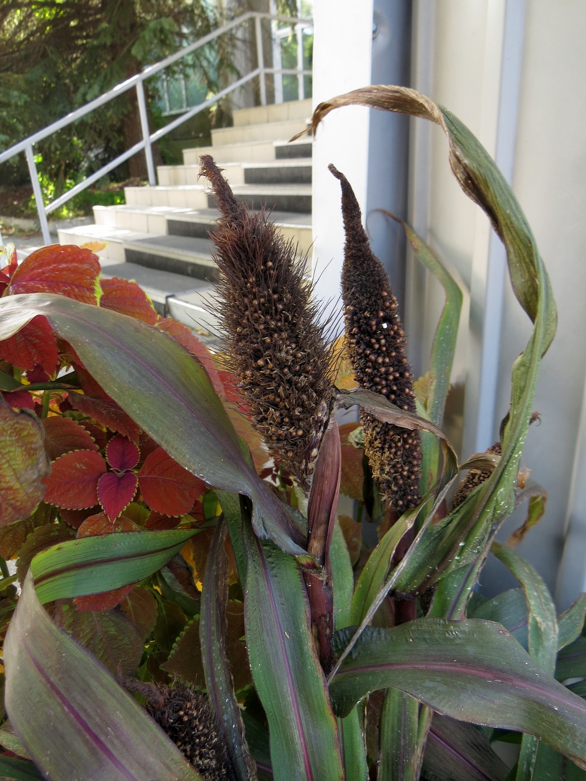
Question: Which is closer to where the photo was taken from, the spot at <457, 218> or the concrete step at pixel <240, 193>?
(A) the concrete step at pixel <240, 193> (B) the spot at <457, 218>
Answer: B

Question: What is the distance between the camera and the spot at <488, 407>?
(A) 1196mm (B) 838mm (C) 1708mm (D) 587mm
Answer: A

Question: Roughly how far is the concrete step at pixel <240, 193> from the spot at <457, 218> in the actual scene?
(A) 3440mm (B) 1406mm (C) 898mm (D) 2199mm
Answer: A

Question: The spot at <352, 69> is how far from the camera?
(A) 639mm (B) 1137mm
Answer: B

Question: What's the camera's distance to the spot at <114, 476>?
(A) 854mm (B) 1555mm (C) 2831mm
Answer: A

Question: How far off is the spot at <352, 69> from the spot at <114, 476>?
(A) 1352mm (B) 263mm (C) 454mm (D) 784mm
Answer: D

